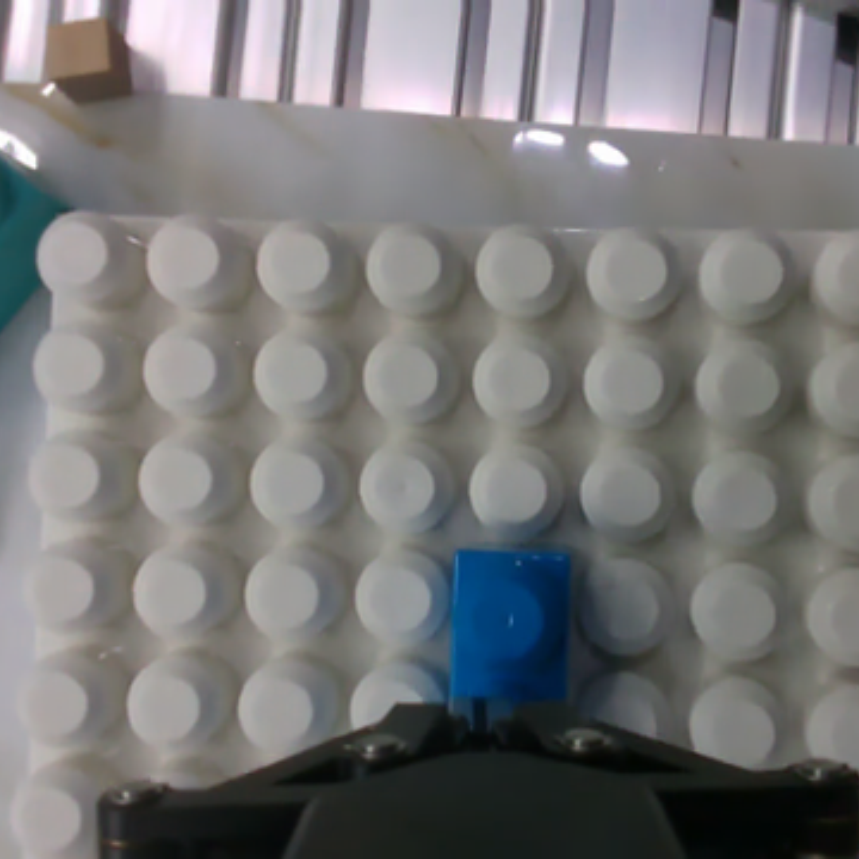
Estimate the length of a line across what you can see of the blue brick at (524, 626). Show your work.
True span ~ 2.9 cm
Opposite edges: (452, 626), (569, 626)
Span in the image = 569 - 452 = 117 px
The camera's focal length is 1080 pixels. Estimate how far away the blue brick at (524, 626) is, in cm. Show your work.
Distance from the camera = focal length * true span / span in the image = 1080 * 2.9 / 117 = 26.8 cm
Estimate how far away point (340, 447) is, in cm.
31.3
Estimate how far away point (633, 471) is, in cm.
29.9
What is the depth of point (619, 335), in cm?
30.7
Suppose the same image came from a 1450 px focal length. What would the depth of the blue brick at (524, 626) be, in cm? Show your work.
Distance from the camera = focal length * true span / span in the image = 1450 * 2.9 / 117 = 35.9 cm
